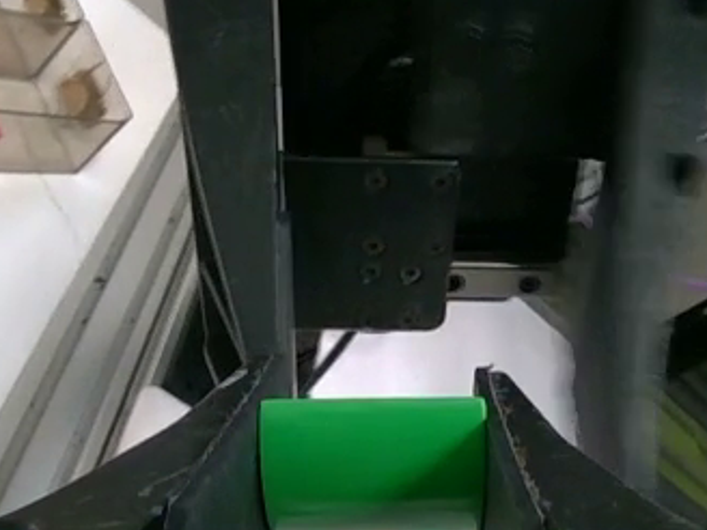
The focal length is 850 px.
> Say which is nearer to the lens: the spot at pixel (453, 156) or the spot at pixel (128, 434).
The spot at pixel (453, 156).
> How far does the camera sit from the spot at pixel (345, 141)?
Around 19.1 centimeters.
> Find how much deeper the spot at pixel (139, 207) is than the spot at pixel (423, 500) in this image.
Around 51.6 centimeters.
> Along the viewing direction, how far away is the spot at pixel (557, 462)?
Around 9.5 centimeters.
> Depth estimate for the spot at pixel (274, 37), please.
Around 15.8 centimeters.
